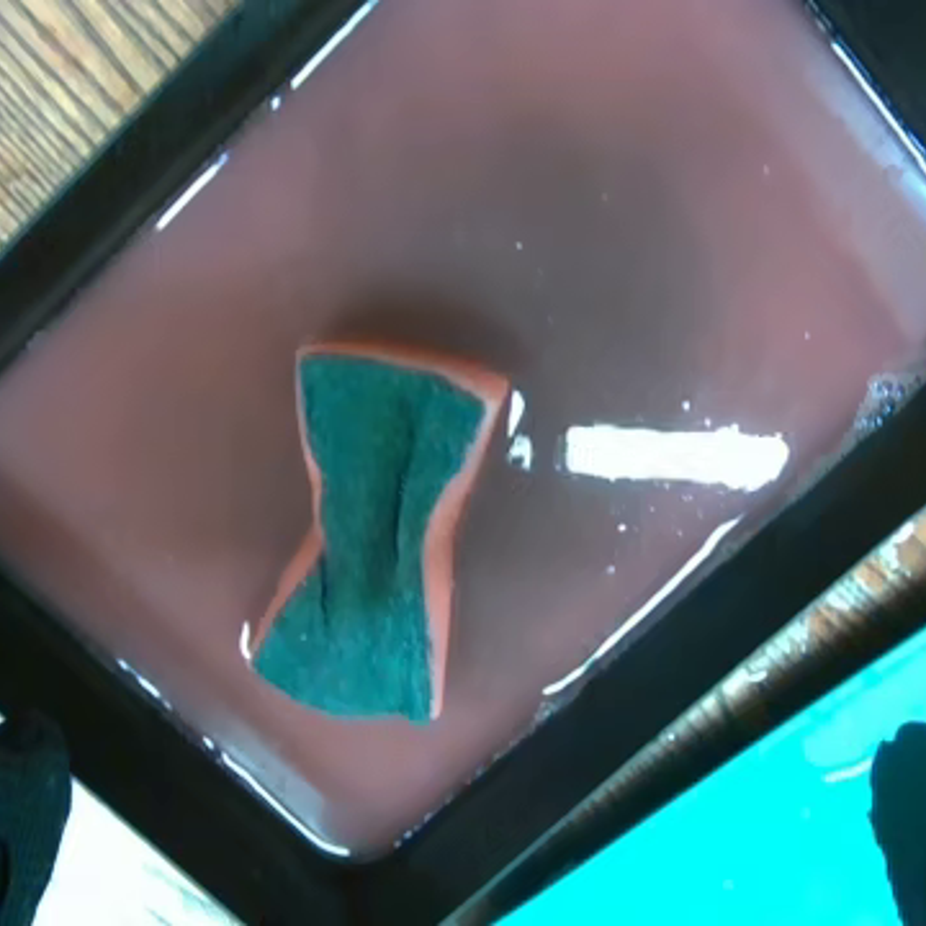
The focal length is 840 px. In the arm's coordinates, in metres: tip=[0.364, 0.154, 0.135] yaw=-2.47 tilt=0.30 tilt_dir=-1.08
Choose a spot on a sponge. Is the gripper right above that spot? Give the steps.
Sponge: pixel (374, 526)
Spot straight below the gripper: (445, 526)
Error right in the picture ≈ -0.017 m
Error up in the picture ≈ 0.001 m
Picture right, in the arm's axes = (cos(yaw), sin(yaw)) = (cos(-2.47), sin(-2.47)) = (-0.783, -0.622)
Picture up, in the arm's axes = (-sin(yaw), cos(yaw)) = (0.622, -0.783)
Move = error right × picture right + error up × picture up = -0.017 × (-0.783, -0.622) + 0.001 × (0.622, -0.783) = (0.014, 0.010) m
Goal = tip + move = (0.364, 0.154) + (0.014, 0.010) = (0.378, 0.164) m
Length of the move = √(0.014² + 0.010²) = 0.017 m
Lined up (within 0.02 m)? 0.017 < 0.02, so yes
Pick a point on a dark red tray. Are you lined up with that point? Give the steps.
Dark red tray: pixel (37, 387)
Spot straight below the gripper: (445, 526)
Error right in the picture ≈ -0.108 m
Error up in the picture ≈ 0.032 m
Picture right, in the arm's axes = (cos(yaw), sin(yaw)) = (cos(-2.47), sin(-2.47)) = (-0.783, -0.622)
Picture up, in the arm's axes = (-sin(yaw), cos(yaw)) = (0.622, -0.783)
Move = error right × picture right + error up × picture up = -0.108 × (-0.783, -0.622) + 0.032 × (0.622, -0.783) = (0.104, 0.042) m
Goal = tip + move = (0.364, 0.154) + (0.104, 0.042) = (0.468, 0.196) m
Length of the move = √(0.104² + 0.042²) = 0.112 m
Lined up (within 0.02 m)? 0.112 ≥ 0.02, so no
